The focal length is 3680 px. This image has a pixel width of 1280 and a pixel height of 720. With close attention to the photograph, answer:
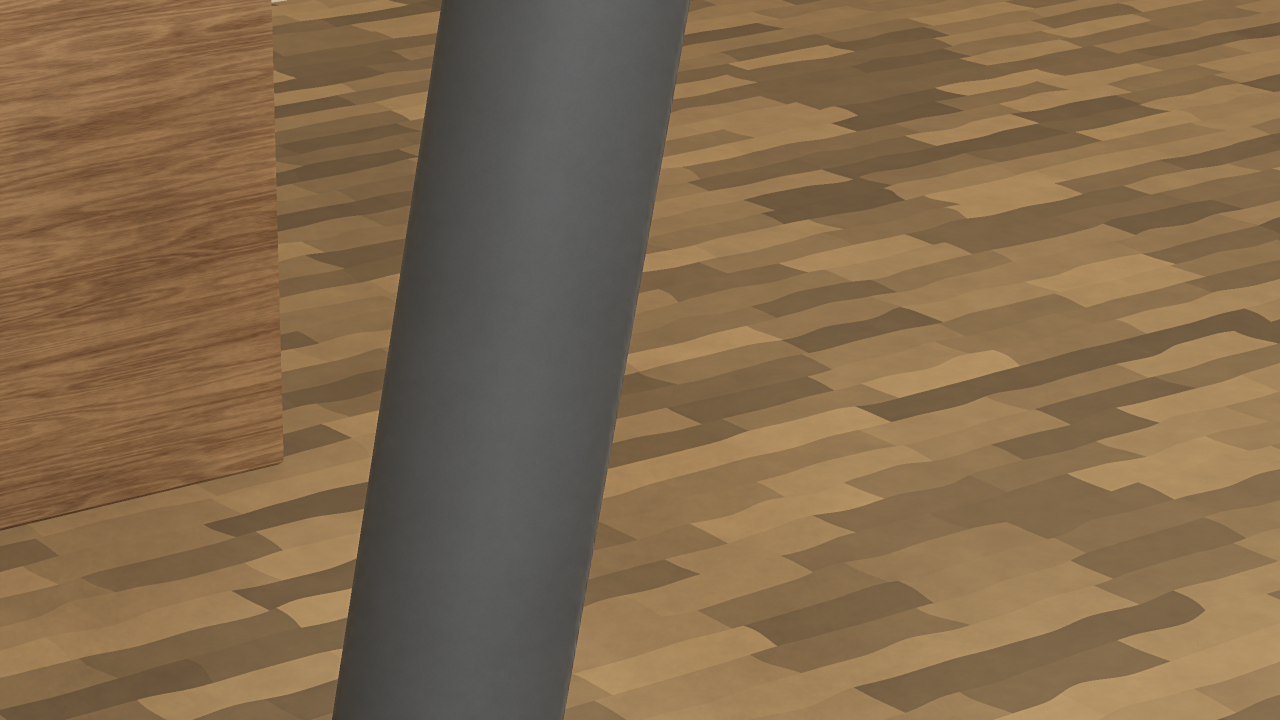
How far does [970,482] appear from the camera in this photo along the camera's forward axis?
3.891 meters

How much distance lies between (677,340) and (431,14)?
1.673 meters

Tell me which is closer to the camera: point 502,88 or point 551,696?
point 502,88

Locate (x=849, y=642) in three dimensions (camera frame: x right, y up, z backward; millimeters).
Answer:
(199, -268, -3484)

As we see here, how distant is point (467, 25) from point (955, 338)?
3.372 meters

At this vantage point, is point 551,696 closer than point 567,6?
No

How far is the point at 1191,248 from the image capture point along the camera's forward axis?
15.406 ft

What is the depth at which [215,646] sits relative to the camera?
346.5 centimetres

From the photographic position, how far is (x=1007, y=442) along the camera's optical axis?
4.009 m

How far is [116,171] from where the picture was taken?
370.7 cm

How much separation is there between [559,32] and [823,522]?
9.218 ft

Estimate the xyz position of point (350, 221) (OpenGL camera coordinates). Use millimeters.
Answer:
(-377, 180, -4784)

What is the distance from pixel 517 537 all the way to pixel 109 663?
244.1 cm

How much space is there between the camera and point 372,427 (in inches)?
159.08

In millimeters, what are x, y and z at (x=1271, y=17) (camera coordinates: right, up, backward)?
(1013, 549, -5893)

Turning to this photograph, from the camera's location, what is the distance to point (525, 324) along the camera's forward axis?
1.017 metres

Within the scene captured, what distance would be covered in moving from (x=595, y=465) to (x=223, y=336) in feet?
9.257

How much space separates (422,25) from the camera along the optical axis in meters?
5.804

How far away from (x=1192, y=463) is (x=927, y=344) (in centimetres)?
47.1

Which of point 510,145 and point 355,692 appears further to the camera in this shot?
point 355,692

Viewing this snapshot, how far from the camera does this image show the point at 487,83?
0.999 m
